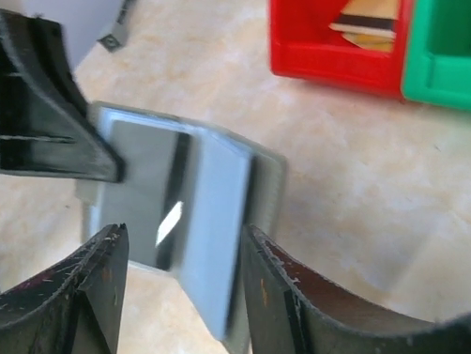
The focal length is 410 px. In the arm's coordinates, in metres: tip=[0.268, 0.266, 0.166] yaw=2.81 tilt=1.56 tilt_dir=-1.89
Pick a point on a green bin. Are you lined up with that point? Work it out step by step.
Green bin: pixel (456, 78)
Going straight down, the gripper lands at: (325, 343)
Gap right in the picture ≈ 0.122 m
Gap up in the picture ≈ 0.117 m
Picture right, in the arm's axes = (cos(yaw), sin(yaw)) = (cos(2.81), sin(2.81)) = (-0.946, 0.326)
Picture up, in the arm's axes = (-sin(yaw), cos(yaw)) = (-0.326, -0.946)
Move = gap right × picture right + gap up × picture up = 0.122 × (-0.946, 0.326) + 0.117 × (-0.326, -0.946) = (-0.154, -0.071) m
Goal = tip + move = (0.268, 0.266) + (-0.154, -0.071) = (0.114, 0.195) m
Distance to move = √((-0.154)² + (-0.071)²) = 0.170 m
Lined up (within 0.02 m)? 0.170 ≥ 0.02, so no
